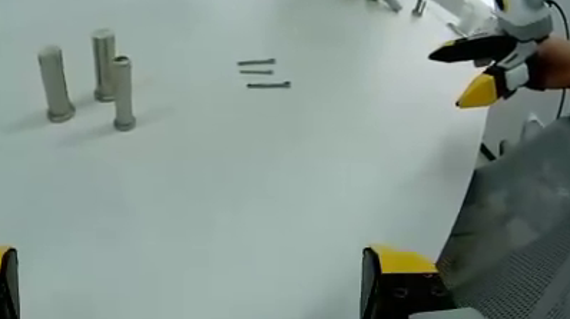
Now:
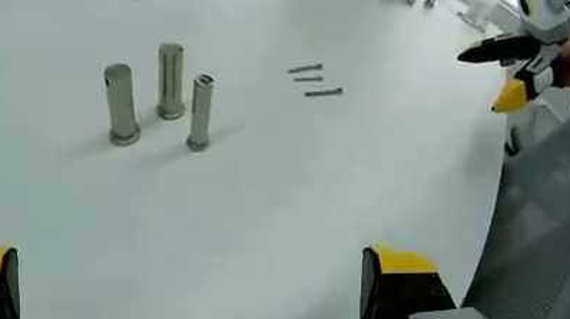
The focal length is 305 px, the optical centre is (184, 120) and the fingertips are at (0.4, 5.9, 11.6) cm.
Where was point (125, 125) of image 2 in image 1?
[59, 103]
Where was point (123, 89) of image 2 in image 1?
[56, 69]
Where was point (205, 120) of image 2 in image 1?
[128, 101]
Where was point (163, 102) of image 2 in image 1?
[100, 85]
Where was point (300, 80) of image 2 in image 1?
[247, 73]
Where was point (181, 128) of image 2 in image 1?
[111, 108]
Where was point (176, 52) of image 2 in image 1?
[108, 37]
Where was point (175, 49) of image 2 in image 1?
[107, 34]
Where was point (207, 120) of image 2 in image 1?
[129, 100]
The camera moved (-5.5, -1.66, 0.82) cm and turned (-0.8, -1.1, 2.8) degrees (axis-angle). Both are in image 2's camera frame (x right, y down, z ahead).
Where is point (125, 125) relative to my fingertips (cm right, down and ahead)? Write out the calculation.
Same point in image 1: (59, 103)
Lens distortion: too large to triangulate
Depth ≈ 23.5 cm
Right of the camera = (x - centre x) × depth / focal length = (125 - 184) × 23.5 / 305 = -4.5 cm
Down from the camera = (y - centre y) × depth / focal length = (125 - 120) × 23.5 / 305 = 0.4 cm
From the fingertips = (right, down, depth) - fingertips = (-4.5, 0.4, 23.5) - (0.4, 5.9, 11.6) = (-4.9, -5.5, 11.9) cm
If I closed now, would that point be between the fingertips? no
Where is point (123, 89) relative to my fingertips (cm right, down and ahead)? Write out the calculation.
Same point in image 1: (56, 69)
Lens distortion: too large to triangulate
Depth ≈ 21.3 cm
Right of the camera = (x - centre x) × depth / focal length = (123 - 184) × 21.3 / 305 = -4.3 cm
Down from the camera = (y - centre y) × depth / focal length = (89 - 120) × 21.3 / 305 = -2.2 cm
From the fingertips = (right, down, depth) - fingertips = (-4.3, -2.2, 21.3) - (0.4, 5.9, 11.6) = (-4.7, -8.1, 9.7) cm
If I closed now, would that point be between the fingertips? no
